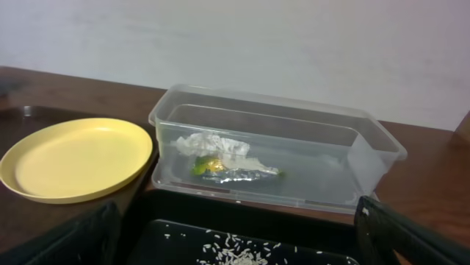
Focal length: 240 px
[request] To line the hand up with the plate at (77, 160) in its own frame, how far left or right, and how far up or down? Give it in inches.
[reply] The sideways and vertical offset from the gripper's axis to the plate at (77, 160) is 9.0 in to the left and 4.3 in down.
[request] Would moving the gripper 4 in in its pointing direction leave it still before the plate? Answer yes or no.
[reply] yes
